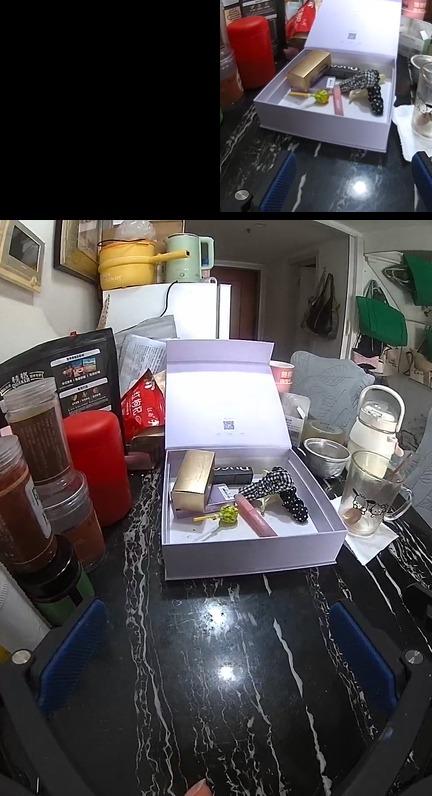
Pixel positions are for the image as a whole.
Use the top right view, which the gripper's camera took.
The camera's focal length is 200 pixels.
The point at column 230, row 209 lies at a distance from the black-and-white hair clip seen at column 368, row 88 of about 34.2 centimeters.
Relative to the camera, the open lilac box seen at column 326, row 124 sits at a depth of 30.3 centimeters.
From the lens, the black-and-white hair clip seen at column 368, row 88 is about 38.2 centimeters away.
